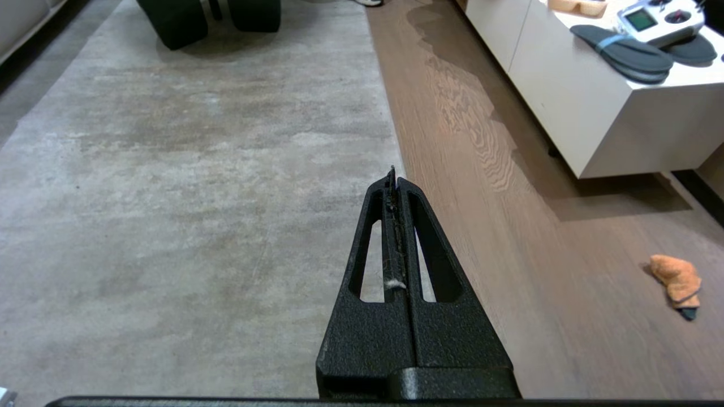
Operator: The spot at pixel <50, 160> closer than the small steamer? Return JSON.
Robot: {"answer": null}
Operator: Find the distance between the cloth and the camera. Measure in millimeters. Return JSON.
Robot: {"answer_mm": 906}
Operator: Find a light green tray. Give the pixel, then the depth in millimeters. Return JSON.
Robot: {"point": null, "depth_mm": null}
